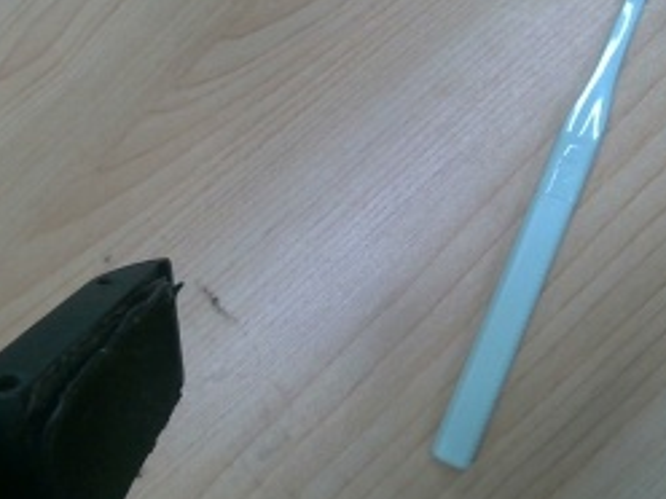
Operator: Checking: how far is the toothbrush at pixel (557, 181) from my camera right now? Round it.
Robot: roughly 17 centimeters
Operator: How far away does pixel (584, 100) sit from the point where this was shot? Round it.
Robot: roughly 17 centimeters
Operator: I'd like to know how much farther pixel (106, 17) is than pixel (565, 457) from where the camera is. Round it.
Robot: roughly 5 centimeters
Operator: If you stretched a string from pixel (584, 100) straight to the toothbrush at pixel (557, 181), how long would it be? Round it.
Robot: roughly 3 centimeters
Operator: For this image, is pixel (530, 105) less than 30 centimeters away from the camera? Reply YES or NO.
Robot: YES
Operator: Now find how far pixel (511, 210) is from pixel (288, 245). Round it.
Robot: roughly 7 centimeters
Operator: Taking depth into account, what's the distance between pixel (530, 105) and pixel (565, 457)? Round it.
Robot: roughly 11 centimeters
